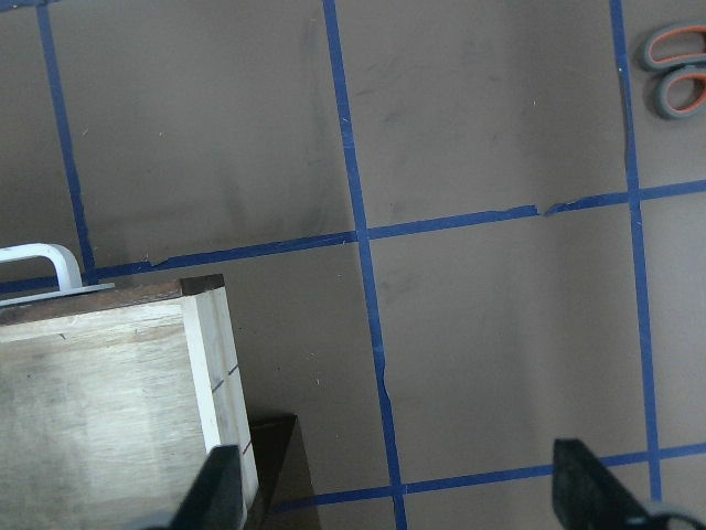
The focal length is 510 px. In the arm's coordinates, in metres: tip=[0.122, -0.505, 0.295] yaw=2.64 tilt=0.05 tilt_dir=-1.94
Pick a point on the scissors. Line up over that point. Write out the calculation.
Scissors: at (685, 66)
Going straight down, the gripper lands at: (374, 314)
Gap right in the picture ~ 0.263 m
Gap up in the picture ~ 0.206 m
Picture right, in the arm's axes = (cos(yaw), sin(yaw)) = (cos(2.64), sin(2.64)) = (-0.877, 0.481)
Picture up, in the arm's axes = (-sin(yaw), cos(yaw)) = (-0.481, -0.877)
Move = gap right * picture right + gap up * picture up = 0.263 * (-0.877, 0.481) + 0.206 * (-0.481, -0.877) = (-0.330, -0.054) m
New position = tip + move = (0.122, -0.505) + (-0.330, -0.054) = (-0.208, -0.559) m
Distance to move = sqrt((-0.330)**2 + (-0.054)**2) = 0.334 m
Already lined up (within 0.02 m)? 0.334 >= 0.02, so no
